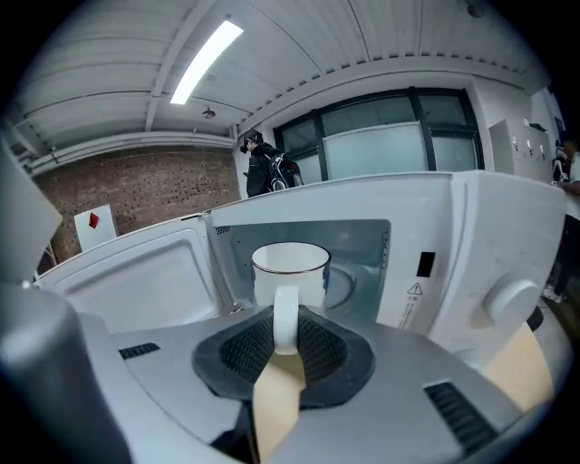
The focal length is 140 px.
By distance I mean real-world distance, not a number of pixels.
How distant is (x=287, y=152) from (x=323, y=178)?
0.950 meters

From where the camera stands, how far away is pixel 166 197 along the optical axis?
1.886m

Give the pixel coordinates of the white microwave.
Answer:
(507,227)

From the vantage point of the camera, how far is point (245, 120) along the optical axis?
2306mm

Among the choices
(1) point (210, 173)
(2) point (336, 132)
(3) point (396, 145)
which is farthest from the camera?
(1) point (210, 173)

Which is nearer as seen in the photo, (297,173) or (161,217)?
(297,173)

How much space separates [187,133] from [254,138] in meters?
1.755

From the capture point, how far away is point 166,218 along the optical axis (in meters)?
1.918

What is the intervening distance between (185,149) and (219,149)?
30.84 inches

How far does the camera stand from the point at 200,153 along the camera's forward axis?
2289 mm

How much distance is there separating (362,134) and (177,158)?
3.266 meters

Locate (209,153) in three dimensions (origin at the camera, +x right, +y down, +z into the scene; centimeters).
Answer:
(-165.3, -177.3, 244.3)

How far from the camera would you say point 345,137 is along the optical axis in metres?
1.894

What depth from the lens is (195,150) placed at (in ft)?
7.168

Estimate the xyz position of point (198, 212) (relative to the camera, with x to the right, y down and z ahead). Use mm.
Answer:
(-1725, -469, 2396)

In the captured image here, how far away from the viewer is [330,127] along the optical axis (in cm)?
201.9

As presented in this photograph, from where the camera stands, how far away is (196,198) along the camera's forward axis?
2.329 m

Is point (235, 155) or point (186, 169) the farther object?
point (235, 155)

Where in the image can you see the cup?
[290,268]
